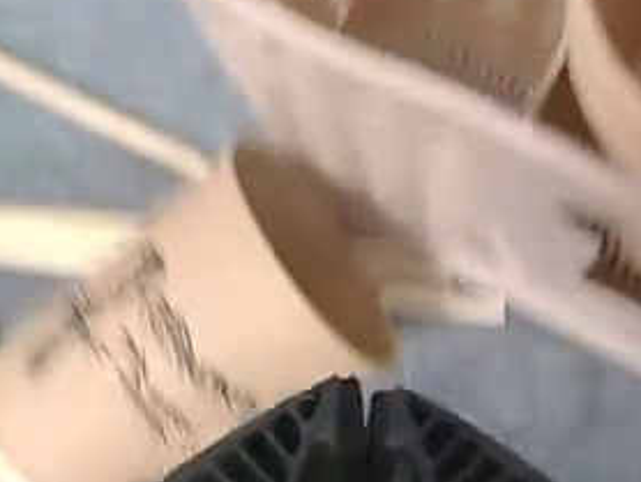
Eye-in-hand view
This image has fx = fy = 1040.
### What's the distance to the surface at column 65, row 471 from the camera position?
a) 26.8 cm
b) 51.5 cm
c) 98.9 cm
a) 26.8 cm

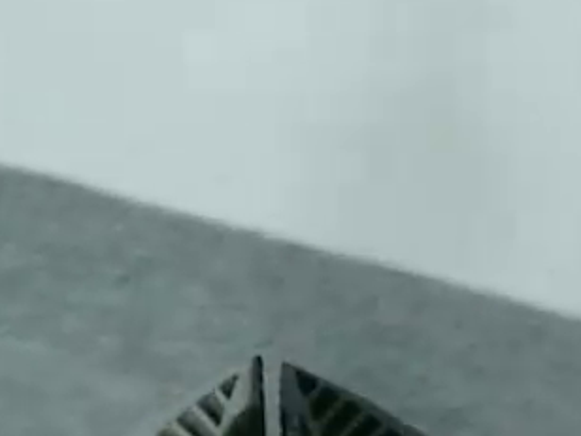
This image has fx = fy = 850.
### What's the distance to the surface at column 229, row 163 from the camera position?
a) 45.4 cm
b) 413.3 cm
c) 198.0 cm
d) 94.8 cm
a) 45.4 cm

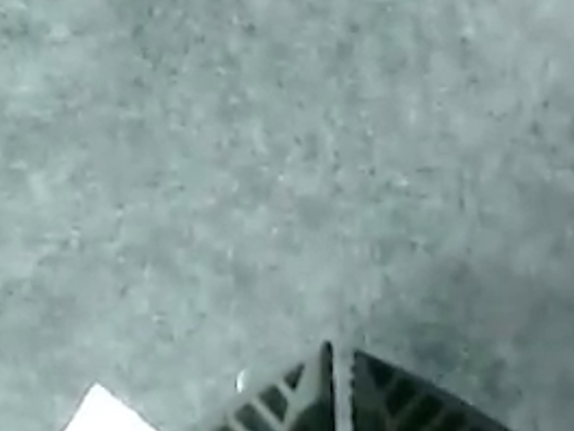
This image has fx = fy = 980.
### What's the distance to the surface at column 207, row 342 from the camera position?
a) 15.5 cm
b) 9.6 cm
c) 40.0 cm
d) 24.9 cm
a) 15.5 cm

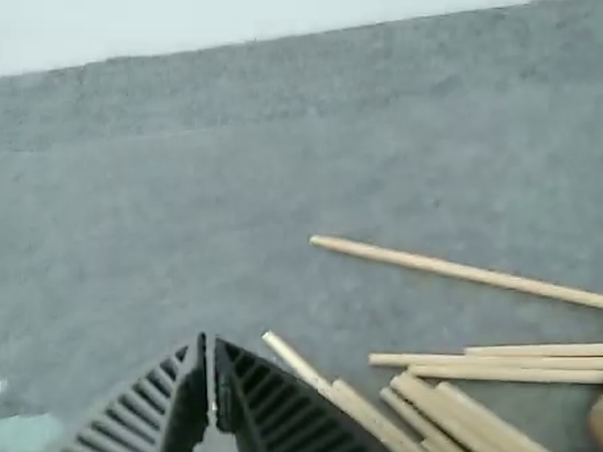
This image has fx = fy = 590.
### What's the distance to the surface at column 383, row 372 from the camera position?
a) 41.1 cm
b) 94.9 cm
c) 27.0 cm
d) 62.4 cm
c) 27.0 cm

